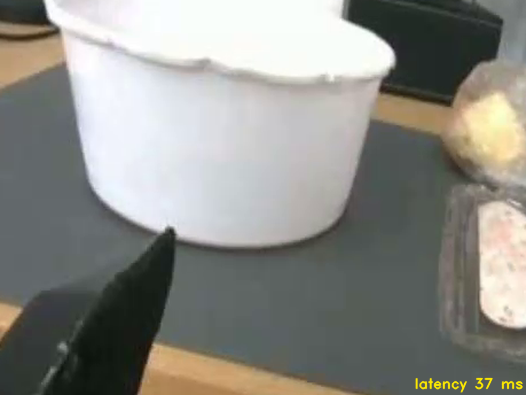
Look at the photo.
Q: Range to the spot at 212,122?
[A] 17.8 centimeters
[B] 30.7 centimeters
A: [B]
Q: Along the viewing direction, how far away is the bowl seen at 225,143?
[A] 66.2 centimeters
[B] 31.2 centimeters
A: [B]
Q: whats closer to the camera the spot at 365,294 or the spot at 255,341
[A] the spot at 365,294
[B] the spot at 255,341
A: [B]
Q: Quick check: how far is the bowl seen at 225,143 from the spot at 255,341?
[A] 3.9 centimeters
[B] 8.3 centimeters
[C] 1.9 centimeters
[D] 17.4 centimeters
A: [B]
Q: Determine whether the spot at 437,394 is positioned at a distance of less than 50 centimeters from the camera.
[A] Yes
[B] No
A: [A]
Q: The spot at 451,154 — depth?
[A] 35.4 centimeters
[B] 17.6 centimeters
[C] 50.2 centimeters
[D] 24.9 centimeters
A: [C]
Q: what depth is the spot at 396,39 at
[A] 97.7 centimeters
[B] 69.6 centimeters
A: [B]
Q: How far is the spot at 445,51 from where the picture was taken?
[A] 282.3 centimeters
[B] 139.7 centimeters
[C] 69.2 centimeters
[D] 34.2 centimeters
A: [C]
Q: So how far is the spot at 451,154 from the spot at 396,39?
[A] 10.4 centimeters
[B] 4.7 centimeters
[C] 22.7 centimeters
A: [C]
